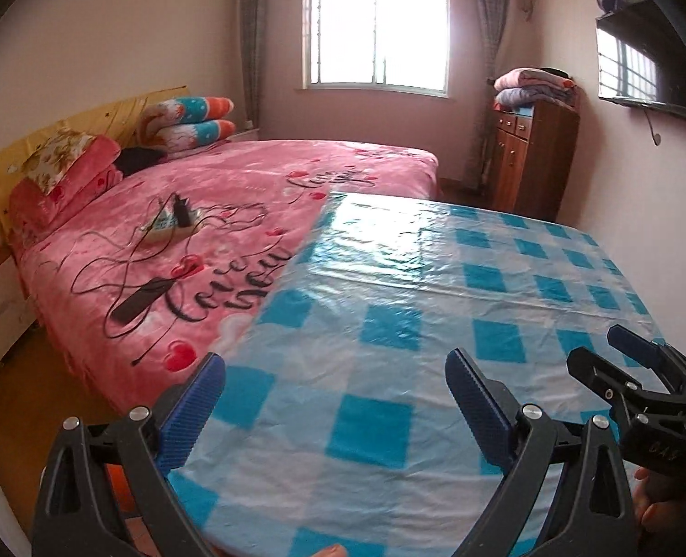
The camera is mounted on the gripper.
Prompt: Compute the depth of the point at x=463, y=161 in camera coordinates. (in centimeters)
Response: About 233.2 centimeters

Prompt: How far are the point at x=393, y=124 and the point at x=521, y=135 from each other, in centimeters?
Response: About 137.8 centimeters

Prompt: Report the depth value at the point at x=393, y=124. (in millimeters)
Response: About 2350 millimeters

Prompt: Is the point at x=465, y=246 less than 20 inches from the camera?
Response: Yes

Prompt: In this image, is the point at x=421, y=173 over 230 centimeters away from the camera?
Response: No

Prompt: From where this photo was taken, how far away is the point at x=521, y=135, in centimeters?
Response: About 126.6 centimeters

